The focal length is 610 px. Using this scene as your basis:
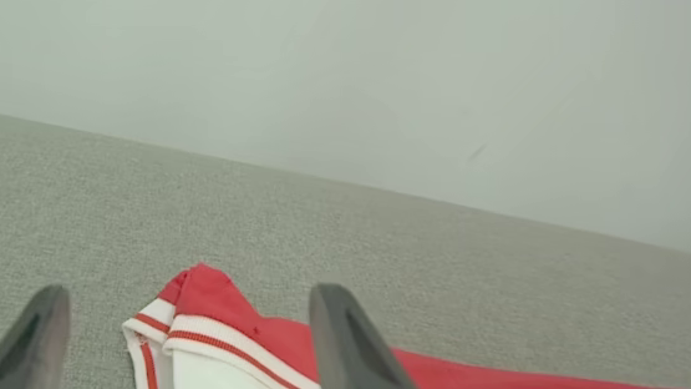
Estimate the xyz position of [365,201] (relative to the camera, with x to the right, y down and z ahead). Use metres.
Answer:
(0.011, 0.005, 0.440)

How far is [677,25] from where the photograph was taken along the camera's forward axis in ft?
2.201

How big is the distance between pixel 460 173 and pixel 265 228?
37.2cm

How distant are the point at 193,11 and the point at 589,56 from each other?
0.378m

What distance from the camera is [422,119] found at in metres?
0.649

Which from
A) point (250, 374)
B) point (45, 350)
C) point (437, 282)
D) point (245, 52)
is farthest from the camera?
point (245, 52)

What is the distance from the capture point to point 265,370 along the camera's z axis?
9.01 inches

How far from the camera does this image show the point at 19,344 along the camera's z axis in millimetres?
80

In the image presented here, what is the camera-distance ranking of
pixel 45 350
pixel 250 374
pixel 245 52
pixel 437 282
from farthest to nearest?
pixel 245 52, pixel 437 282, pixel 250 374, pixel 45 350

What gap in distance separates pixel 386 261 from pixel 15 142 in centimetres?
24.3

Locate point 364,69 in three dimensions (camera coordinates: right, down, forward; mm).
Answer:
(14, -118, 615)

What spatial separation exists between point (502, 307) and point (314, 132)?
323 mm

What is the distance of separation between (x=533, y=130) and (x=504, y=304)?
1.192 feet

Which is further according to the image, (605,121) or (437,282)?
(605,121)

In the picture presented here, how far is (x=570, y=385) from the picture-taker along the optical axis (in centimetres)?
28.0

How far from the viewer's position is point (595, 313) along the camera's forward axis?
0.380 m

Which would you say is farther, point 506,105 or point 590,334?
point 506,105

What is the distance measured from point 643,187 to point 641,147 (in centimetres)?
4.6

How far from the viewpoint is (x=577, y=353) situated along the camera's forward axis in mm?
332

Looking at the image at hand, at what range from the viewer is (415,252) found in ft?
1.242

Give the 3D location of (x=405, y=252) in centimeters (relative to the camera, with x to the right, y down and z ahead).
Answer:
(3.2, 3.4, 37.4)

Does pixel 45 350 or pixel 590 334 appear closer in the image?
pixel 45 350

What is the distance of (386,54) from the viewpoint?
61.5 cm
